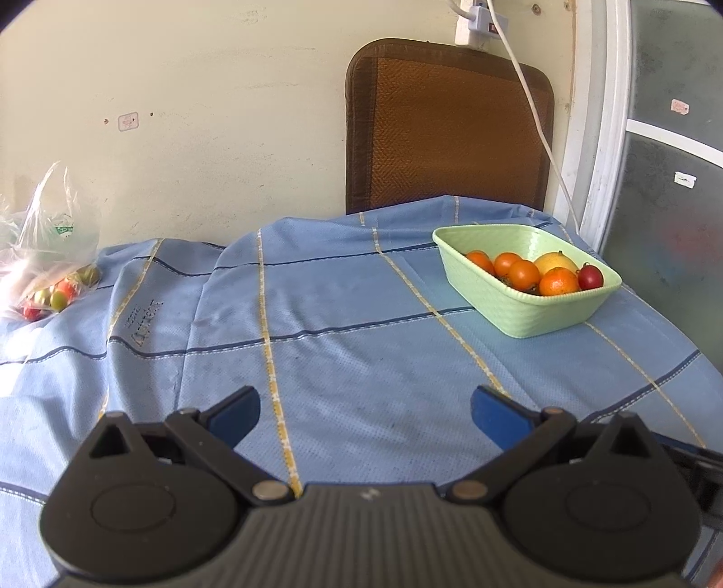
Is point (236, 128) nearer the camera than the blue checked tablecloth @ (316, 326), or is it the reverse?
the blue checked tablecloth @ (316, 326)
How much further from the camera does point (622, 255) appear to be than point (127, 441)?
409 mm
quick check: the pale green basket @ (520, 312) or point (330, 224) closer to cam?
the pale green basket @ (520, 312)
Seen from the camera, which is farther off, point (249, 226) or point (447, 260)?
point (249, 226)
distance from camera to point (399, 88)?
381 mm
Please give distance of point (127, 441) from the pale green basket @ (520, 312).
267 mm
